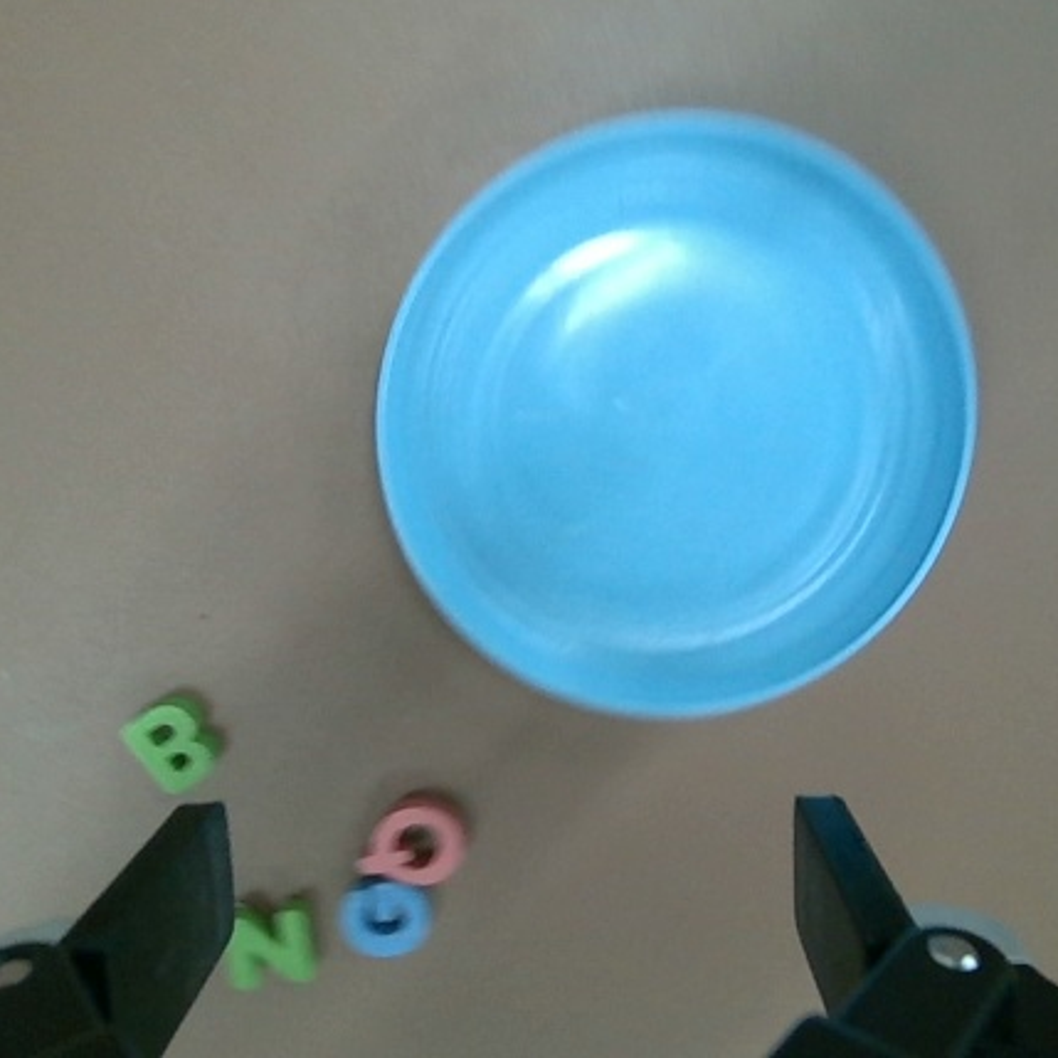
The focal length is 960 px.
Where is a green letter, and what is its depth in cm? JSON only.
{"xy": [171, 743], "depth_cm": 34.0}
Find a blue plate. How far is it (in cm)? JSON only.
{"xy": [676, 390], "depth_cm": 33.2}
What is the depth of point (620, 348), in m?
0.328
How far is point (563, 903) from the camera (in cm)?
36.9
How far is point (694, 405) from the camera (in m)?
0.333
